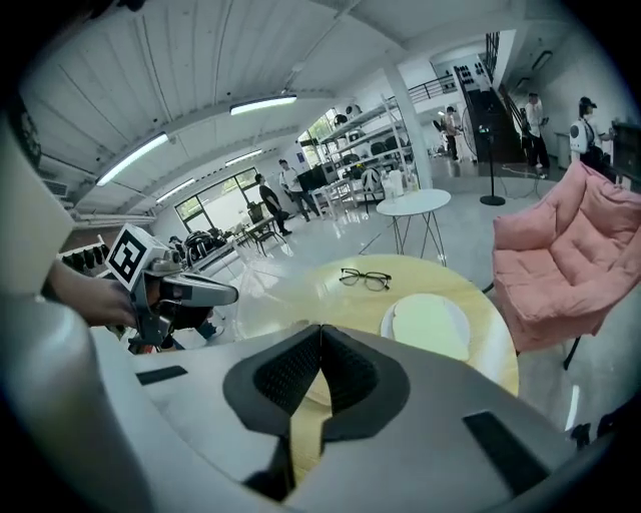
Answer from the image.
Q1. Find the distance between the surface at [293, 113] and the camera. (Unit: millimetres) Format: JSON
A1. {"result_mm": 3117}

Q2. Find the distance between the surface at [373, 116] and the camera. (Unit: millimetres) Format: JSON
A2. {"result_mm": 2369}

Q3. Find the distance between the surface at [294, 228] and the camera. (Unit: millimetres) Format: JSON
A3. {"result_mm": 4150}

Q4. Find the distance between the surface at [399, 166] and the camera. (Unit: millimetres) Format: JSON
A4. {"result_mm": 2536}

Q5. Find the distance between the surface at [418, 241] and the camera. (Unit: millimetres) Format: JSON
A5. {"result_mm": 1584}

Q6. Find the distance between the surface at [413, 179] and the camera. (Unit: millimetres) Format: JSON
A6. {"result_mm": 961}

